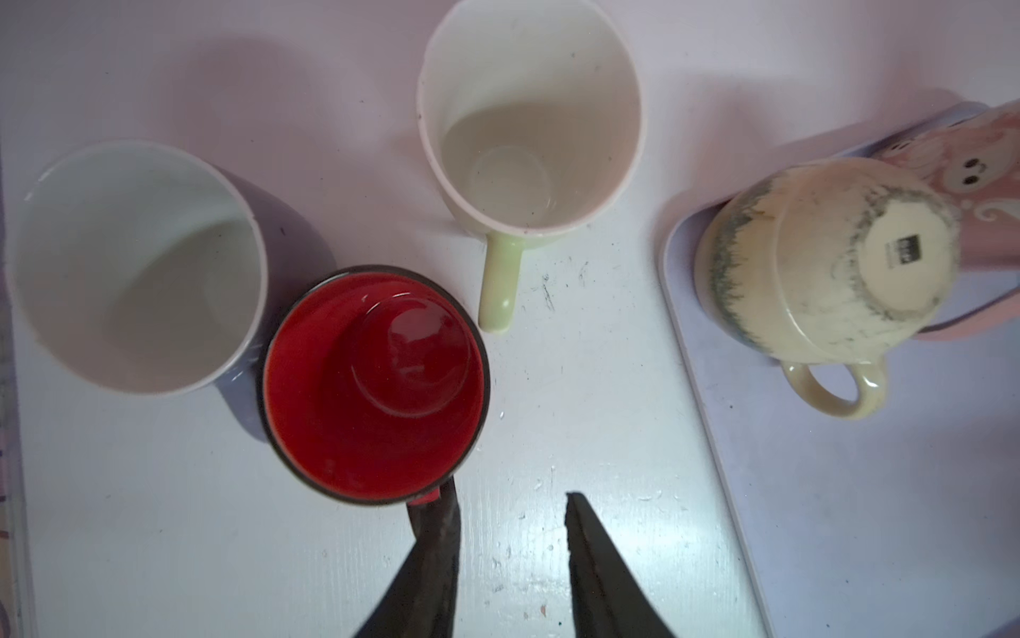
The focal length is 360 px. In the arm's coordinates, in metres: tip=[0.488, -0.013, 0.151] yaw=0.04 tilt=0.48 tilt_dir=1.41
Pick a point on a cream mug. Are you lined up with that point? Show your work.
Cream mug: at (826, 258)
Where the gripper would land: (487, 398)
Error right in the picture ≈ 0.143 m
Error up in the picture ≈ 0.073 m
Picture right, in the arm's axes = (cos(yaw), sin(yaw)) = (cos(0.04), sin(0.04)) = (0.999, 0.040)
Picture up, in the arm's axes = (-sin(yaw), cos(yaw)) = (-0.040, 0.999)
Move = error right * picture right + error up * picture up = 0.143 * (0.999, 0.040) + 0.073 * (-0.040, 0.999) = (0.140, 0.079) m
Target = tip + move = (0.488, -0.013) + (0.140, 0.079) = (0.628, 0.066) m
Distance to move = sqrt(0.140^2 + 0.079^2) = 0.161 m
Lined up (within 0.02 m)? 0.161 >= 0.02, so no
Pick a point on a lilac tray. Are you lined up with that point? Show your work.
Lilac tray: at (876, 508)
Where the gripper would land: (487, 398)
Error right in the picture ≈ 0.284 m
Error up in the picture ≈ -0.083 m
Picture right, in the arm's axes = (cos(yaw), sin(yaw)) = (cos(0.04), sin(0.04)) = (0.999, 0.040)
Picture up, in the arm's axes = (-sin(yaw), cos(yaw)) = (-0.040, 0.999)
Move = error right * picture right + error up * picture up = 0.284 * (0.999, 0.040) + (-0.083) * (-0.040, 0.999) = (0.287, -0.072) m
Target = tip + move = (0.488, -0.013) + (0.287, -0.072) = (0.775, -0.085) m
Distance to move = sqrt(0.287^2 + (-0.072)^2) = 0.296 m
Lined up (within 0.02 m)? 0.296 >= 0.02, so no
